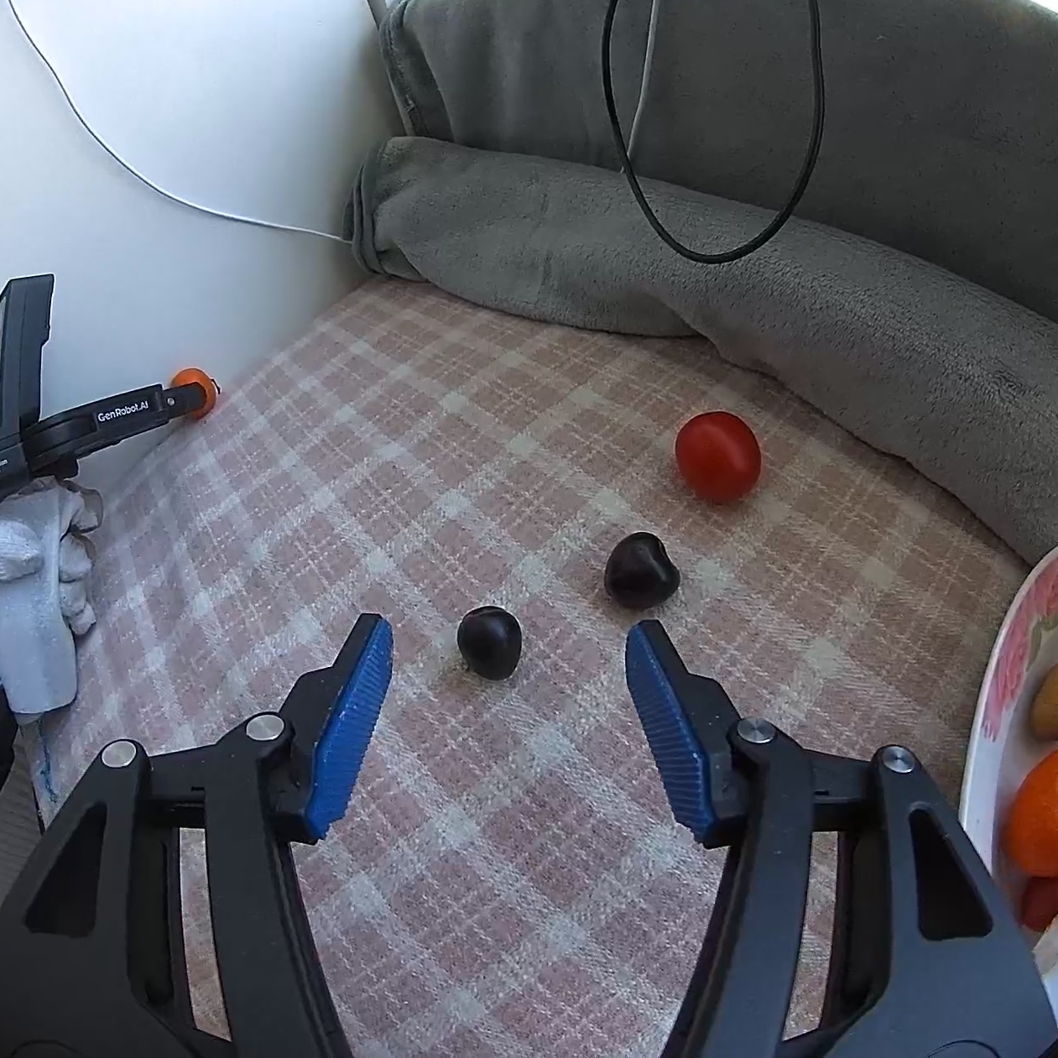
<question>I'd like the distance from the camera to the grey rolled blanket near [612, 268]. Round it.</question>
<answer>roughly 9 inches</answer>
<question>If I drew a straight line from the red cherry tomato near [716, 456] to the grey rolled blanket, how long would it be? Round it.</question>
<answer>roughly 4 inches</answer>
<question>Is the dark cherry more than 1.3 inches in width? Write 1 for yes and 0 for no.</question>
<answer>0</answer>
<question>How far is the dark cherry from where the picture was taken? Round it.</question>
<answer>roughly 6 inches</answer>
